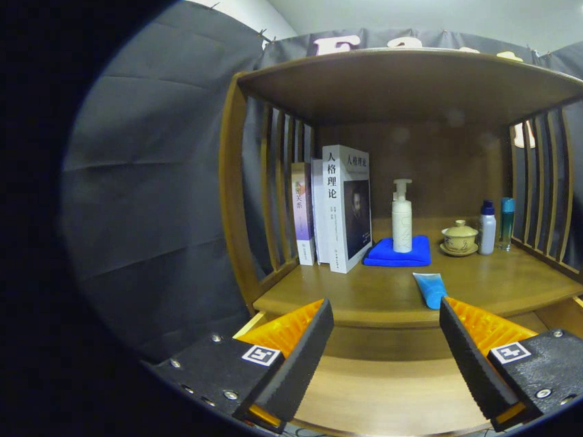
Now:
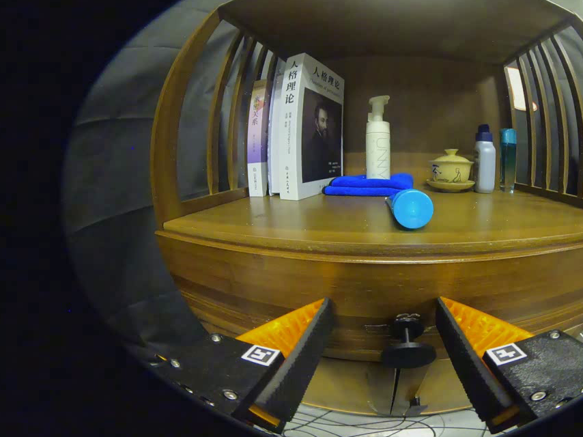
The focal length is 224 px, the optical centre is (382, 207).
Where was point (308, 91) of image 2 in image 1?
[345, 183]
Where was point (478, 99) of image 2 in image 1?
[485, 161]
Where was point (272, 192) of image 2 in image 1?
[320, 262]
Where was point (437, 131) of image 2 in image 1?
[449, 197]
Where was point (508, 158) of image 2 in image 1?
[507, 224]
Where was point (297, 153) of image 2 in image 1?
[343, 239]
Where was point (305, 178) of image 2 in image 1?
[349, 256]
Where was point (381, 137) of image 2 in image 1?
[405, 216]
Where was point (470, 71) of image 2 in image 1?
[479, 134]
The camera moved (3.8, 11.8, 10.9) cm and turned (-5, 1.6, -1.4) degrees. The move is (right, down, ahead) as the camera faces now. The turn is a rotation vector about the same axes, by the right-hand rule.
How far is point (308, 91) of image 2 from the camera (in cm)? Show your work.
In image 1: (345, 183)
Lens distortion: too large to triangulate
Depth by eye ≈ 28.8 cm
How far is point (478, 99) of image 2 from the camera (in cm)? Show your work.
In image 1: (485, 161)
Lens distortion: too large to triangulate
Depth by eye ≈ 43.8 cm
